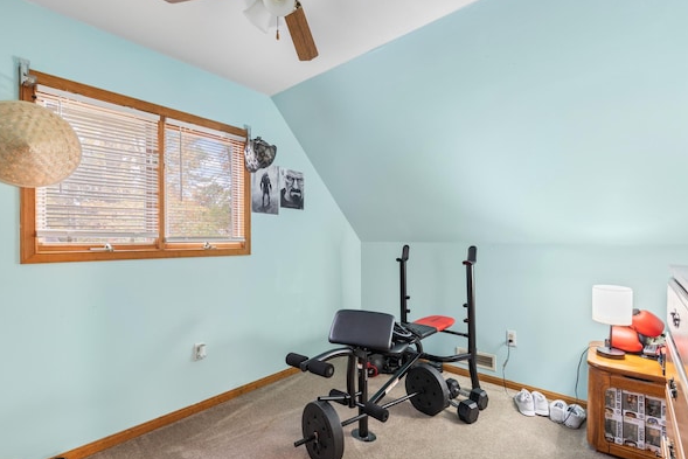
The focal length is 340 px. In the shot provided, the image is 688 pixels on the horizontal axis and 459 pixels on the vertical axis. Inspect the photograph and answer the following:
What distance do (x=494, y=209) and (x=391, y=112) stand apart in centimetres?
113

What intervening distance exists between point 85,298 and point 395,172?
2409 mm

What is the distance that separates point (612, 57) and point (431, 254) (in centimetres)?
214

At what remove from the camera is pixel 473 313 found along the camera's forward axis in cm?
271

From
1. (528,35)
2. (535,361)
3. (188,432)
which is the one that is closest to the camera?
(528,35)

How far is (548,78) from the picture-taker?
1.92 metres

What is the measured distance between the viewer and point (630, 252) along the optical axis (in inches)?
95.2

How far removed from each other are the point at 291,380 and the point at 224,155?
6.85 ft

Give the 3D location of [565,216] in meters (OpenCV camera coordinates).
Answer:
(1.63, -0.09, 2.51)

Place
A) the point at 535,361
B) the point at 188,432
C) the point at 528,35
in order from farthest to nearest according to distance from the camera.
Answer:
the point at 535,361, the point at 188,432, the point at 528,35

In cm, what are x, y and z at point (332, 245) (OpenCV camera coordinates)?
(-13, 18, 377)

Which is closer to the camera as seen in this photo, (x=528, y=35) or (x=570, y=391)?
(x=528, y=35)

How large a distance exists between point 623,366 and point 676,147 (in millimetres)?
1278

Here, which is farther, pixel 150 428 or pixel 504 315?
pixel 504 315

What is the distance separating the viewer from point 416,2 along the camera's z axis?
186 cm

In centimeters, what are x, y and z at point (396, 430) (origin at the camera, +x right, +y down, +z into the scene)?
(36, 138, 232)

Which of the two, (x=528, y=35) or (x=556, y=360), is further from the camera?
(x=556, y=360)

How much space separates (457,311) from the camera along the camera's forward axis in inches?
129

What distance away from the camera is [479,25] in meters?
1.89

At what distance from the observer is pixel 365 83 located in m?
2.55

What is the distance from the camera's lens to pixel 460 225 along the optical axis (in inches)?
123

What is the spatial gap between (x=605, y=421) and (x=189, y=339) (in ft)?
9.23

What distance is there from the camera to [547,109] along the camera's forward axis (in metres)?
2.04
